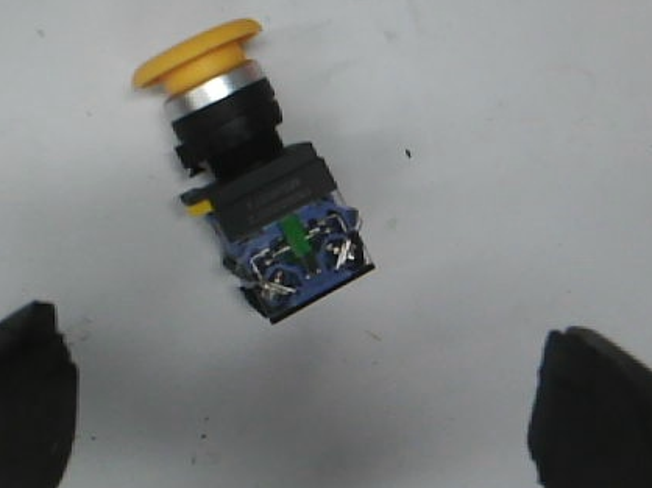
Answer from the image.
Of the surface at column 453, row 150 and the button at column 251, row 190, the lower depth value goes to the button at column 251, row 190.
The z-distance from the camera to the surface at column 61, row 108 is 213 mm.
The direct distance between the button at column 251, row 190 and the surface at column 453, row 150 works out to 75 mm.
